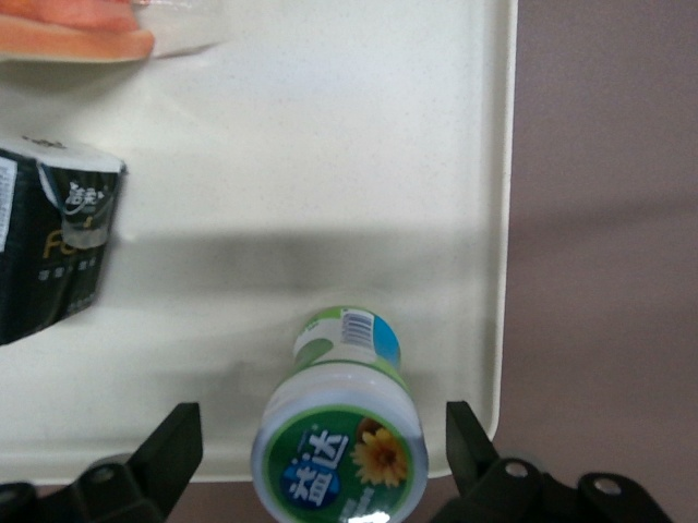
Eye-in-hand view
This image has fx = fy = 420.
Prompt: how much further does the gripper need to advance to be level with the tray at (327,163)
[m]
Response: 0.044 m

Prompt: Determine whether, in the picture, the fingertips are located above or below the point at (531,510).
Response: Above

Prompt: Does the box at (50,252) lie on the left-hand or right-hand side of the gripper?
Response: Left

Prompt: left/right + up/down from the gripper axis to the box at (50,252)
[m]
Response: Left 0.102 m, up 0.057 m

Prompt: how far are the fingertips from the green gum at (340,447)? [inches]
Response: 1.2 in

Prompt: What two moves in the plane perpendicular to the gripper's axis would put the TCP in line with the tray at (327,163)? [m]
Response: Left 0.002 m, up 0.092 m

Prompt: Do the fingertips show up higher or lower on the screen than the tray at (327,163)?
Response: Lower

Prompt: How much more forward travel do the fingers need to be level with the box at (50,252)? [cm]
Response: 0.5 cm

